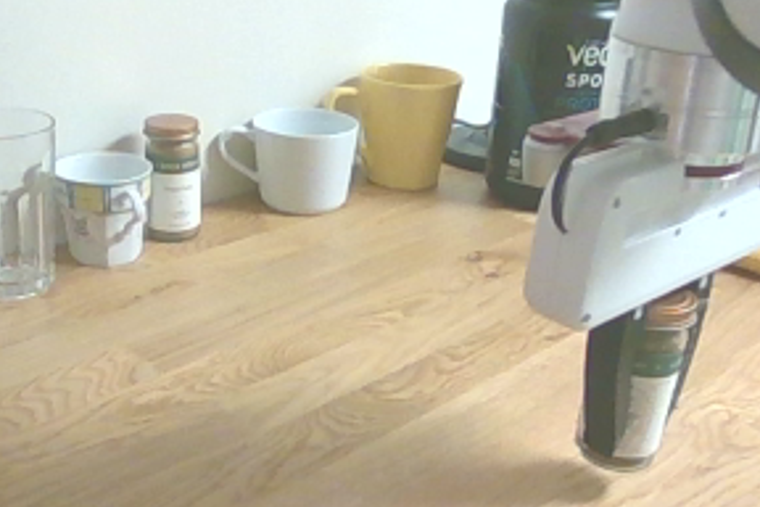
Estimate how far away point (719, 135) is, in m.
0.478
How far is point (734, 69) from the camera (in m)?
0.386
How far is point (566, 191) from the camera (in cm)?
46.4
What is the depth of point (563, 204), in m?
0.466
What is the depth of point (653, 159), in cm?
48.0
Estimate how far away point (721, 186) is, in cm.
53.4
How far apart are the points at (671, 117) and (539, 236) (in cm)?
8.2
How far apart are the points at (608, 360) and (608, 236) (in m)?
0.101
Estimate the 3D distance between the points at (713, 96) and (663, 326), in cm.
15.8
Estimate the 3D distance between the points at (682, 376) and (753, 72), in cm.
25.6
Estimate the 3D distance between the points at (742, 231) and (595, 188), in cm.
14.7
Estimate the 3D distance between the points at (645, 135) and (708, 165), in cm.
3.8
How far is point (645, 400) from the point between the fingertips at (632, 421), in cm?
2.1
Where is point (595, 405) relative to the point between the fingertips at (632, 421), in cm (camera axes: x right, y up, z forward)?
-2.7, 1.2, -2.1
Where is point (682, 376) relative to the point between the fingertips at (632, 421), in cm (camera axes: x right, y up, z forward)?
2.8, 2.6, -0.2
